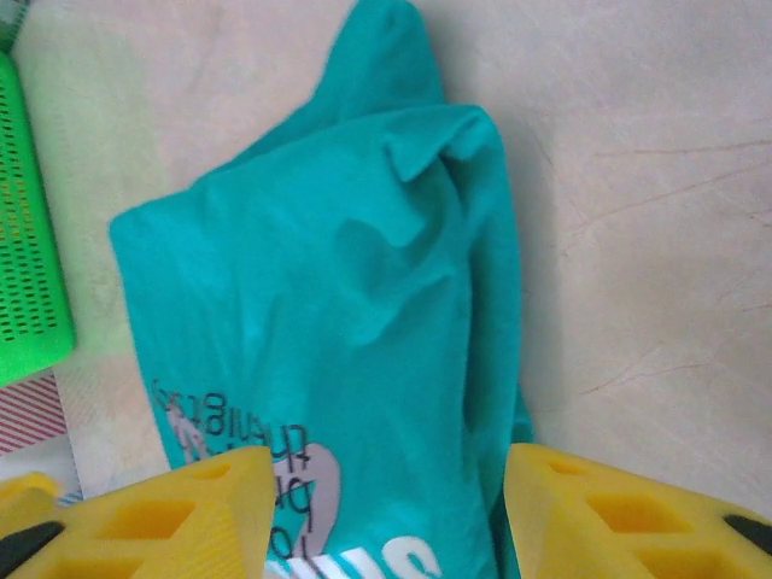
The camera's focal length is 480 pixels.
How far am I from the teal cloth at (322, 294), measured at the fingertips in centimeters? Answer: The distance separating the teal cloth from the fingertips is 7.5 cm.
